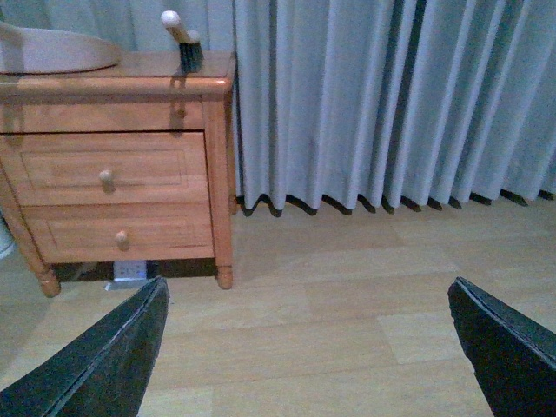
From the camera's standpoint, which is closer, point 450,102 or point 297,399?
point 297,399

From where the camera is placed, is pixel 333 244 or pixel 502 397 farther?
pixel 333 244

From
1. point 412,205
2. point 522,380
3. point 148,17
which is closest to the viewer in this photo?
point 522,380

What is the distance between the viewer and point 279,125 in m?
0.94

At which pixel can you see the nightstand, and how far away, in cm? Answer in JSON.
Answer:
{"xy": [122, 164], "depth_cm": 67.5}

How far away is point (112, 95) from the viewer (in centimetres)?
60.6

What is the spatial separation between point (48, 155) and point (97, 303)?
36.6 cm

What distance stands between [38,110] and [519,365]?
0.75 metres

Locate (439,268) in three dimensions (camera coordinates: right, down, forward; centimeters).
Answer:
(46.7, 16.0, 99.7)

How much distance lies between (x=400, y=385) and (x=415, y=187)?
614mm

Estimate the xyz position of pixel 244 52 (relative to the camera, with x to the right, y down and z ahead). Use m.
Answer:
(-0.084, -0.406, 0.871)

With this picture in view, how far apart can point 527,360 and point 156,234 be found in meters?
0.76

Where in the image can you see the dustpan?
(56, 51)

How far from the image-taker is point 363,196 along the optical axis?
116.5 cm

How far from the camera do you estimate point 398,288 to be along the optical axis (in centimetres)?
92.7

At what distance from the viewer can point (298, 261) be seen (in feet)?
3.35

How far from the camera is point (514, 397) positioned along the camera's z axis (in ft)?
0.25

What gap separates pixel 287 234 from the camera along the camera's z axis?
44.29 inches

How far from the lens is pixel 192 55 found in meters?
0.72
